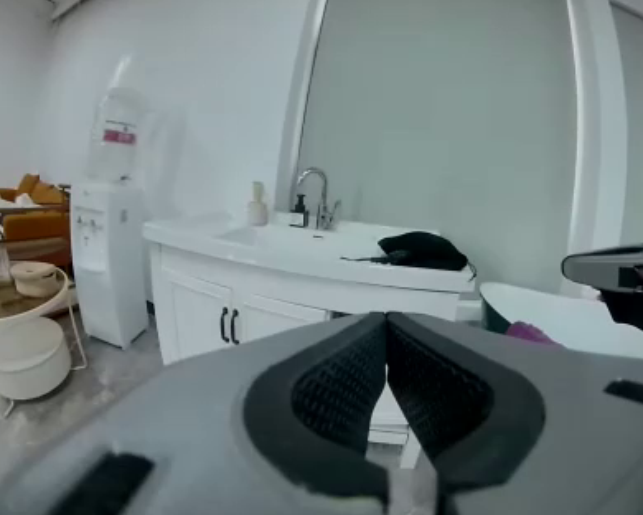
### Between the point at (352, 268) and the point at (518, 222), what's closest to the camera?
The point at (352, 268).

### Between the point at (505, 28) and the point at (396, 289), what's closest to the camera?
The point at (396, 289).

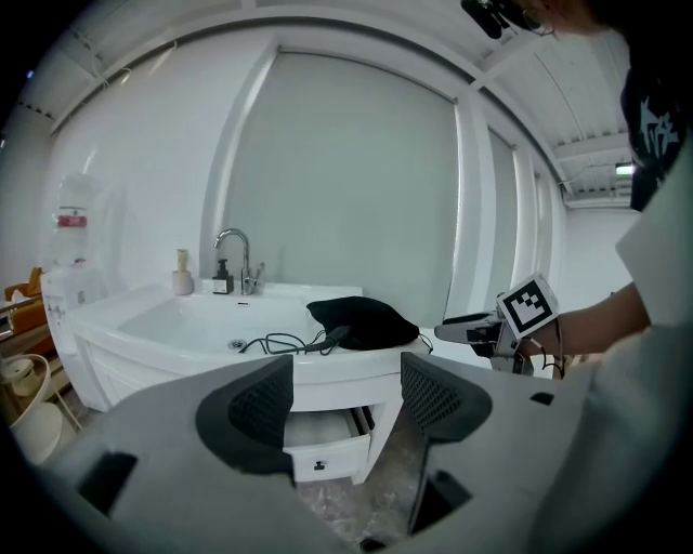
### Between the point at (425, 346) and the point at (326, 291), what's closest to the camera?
The point at (425, 346).

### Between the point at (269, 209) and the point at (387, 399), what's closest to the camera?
The point at (387, 399).

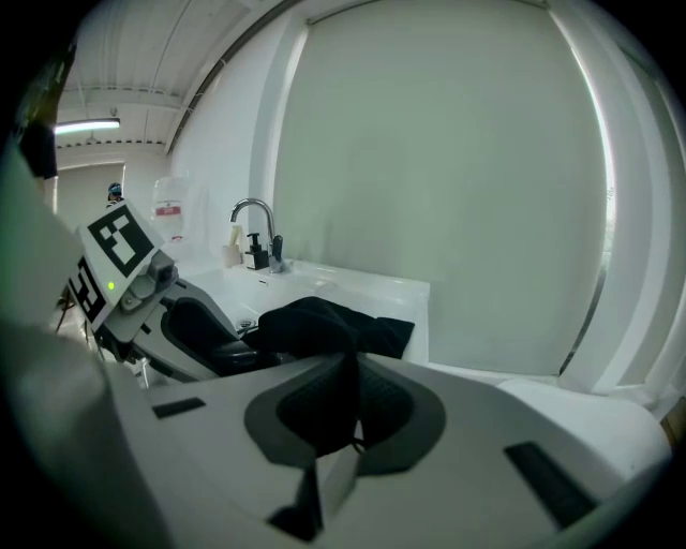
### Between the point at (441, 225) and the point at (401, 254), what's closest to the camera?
The point at (441, 225).

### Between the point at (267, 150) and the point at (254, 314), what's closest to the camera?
The point at (254, 314).

